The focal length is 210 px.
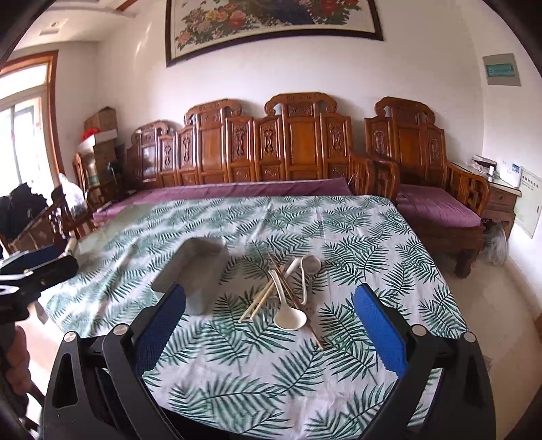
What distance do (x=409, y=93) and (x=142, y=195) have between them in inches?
92.57

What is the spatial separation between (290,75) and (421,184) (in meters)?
1.258

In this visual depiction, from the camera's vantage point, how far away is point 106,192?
1.500 m

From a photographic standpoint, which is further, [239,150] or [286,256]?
[239,150]

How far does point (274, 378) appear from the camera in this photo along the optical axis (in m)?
0.251

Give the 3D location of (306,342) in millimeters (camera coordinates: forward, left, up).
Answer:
(305, -61, -188)

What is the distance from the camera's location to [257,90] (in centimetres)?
133.0

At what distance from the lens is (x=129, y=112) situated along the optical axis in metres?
1.559

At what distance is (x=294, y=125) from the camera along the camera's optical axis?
1.349 meters

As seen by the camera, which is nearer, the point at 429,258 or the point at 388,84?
the point at 429,258

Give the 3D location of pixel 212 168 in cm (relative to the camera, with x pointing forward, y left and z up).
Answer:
(156.8, 45.3, 48.1)

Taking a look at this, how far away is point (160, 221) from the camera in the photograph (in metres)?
0.780

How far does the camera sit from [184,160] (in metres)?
1.606

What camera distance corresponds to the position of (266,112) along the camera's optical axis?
53.85 inches

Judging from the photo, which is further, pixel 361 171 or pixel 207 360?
pixel 361 171

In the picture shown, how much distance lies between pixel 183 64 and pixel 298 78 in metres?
1.009

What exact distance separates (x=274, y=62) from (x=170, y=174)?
50.20 inches

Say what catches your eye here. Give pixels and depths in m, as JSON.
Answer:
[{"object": "tray", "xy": [200, 271], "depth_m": 0.490}, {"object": "white spoon", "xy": [290, 318], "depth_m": 0.349}, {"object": "matching armchair", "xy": [437, 183], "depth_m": 1.182}]
